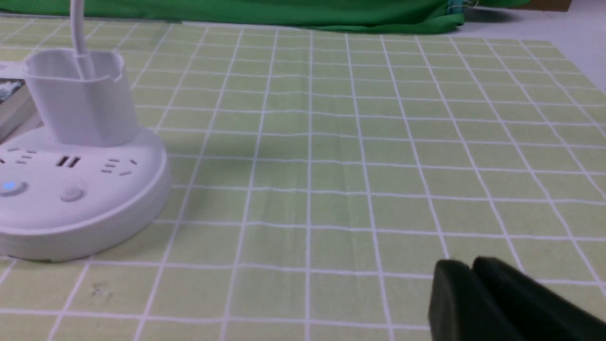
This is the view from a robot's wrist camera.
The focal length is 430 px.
**How far away does the surface at (9, 187) sit from the point where this was shot (centimeters)? Use a full sentence.**
The z-distance from the camera to the surface at (9, 187) is 27.9 centimetres.

**i need the depth for the cloth at (379, 166)
(Unit: centimeters) Use a full sentence.**
The cloth at (379, 166) has a depth from the camera of 38.6 centimetres.

**Looking at this photo, is the surface at (490, 85) or the surface at (387, 238) farther from where the picture was taken? Use a full sentence.**
Between the surface at (387, 238) and the surface at (490, 85), the one that lies farther from the camera is the surface at (490, 85).

